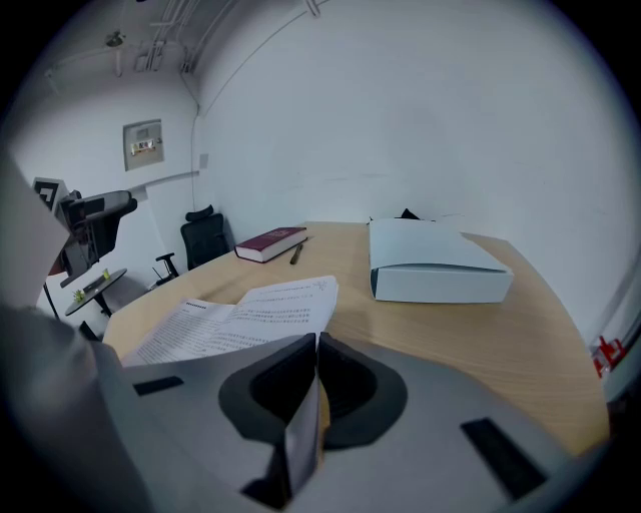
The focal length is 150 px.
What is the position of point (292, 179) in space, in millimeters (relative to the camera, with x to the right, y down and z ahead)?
(-160, -475, 830)

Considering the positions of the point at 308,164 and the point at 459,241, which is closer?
the point at 459,241

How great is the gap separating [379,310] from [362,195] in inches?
23.09

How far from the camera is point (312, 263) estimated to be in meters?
0.387

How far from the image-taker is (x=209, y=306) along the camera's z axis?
241mm

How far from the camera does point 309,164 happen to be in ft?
2.383

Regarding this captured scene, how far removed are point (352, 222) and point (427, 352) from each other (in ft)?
2.200

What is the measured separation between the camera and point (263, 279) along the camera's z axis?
0.341m

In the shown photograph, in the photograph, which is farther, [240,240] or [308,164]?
[240,240]

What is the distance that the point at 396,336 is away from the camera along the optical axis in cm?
16.8

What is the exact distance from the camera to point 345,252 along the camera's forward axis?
1.368 ft

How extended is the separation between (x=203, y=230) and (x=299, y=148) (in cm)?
134.5

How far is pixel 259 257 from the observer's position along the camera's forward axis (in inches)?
16.23

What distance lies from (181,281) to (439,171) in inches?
37.88

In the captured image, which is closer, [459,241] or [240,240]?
[459,241]

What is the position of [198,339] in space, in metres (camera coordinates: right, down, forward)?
(-0.177, 0.116, 0.172)

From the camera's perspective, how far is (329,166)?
2.218 feet
